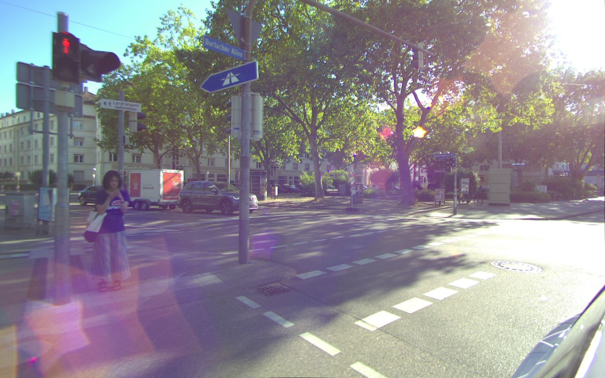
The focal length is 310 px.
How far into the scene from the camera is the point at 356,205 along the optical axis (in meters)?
21.9

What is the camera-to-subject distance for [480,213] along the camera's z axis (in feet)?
56.3

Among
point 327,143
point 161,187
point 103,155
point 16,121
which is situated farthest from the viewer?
point 16,121

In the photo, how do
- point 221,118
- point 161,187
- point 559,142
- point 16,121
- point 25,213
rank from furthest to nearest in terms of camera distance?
point 16,121
point 559,142
point 221,118
point 161,187
point 25,213

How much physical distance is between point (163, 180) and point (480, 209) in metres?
18.8

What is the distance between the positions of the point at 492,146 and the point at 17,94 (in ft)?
201

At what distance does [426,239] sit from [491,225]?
15.8ft

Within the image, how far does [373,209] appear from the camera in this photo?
63.5 ft

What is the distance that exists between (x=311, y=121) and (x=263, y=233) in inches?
786

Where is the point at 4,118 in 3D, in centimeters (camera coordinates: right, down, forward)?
(-6820, -1486, 7268)

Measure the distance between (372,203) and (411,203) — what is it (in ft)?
9.05

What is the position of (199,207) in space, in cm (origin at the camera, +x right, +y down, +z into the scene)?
(-511, 109, 1612)

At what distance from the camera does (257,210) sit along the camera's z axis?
60.9ft

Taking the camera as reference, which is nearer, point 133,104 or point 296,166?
point 133,104

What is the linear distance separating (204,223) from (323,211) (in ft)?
26.4

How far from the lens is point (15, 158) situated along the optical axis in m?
68.7

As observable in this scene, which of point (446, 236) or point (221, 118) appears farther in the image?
point (221, 118)

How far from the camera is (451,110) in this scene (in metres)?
27.1

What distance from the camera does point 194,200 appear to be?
1613cm

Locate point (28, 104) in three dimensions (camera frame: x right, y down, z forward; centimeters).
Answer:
(-720, -208, 834)

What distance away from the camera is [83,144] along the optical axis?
58.6 metres

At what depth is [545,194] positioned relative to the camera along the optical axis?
28764 mm
